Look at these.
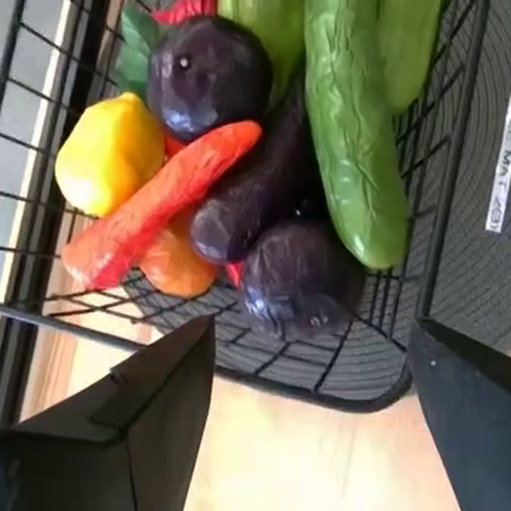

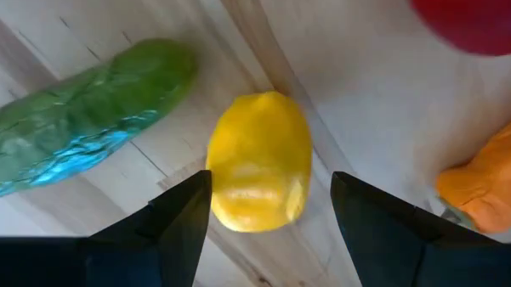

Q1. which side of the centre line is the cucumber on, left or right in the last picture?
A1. Left.

